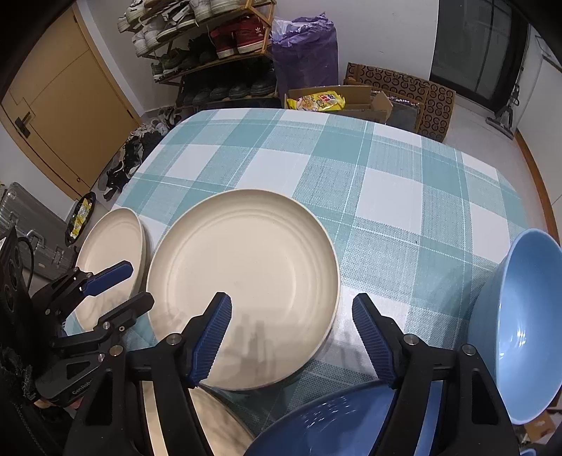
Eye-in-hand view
At what distance from the camera does the checked tablecloth at (386, 182) appear?

249 millimeters

What's the distance between the checked tablecloth at (386, 182) and point (408, 351)?

231 millimeters

Which is more close to camera, point (306, 411) or point (438, 262)?

point (306, 411)

Who is nearer to the camera, point (141, 144) or point (319, 141)?

point (319, 141)

Which is closer: point (190, 305), point (408, 351)?

point (408, 351)

Quick one: depth of point (165, 291)?

222 millimeters

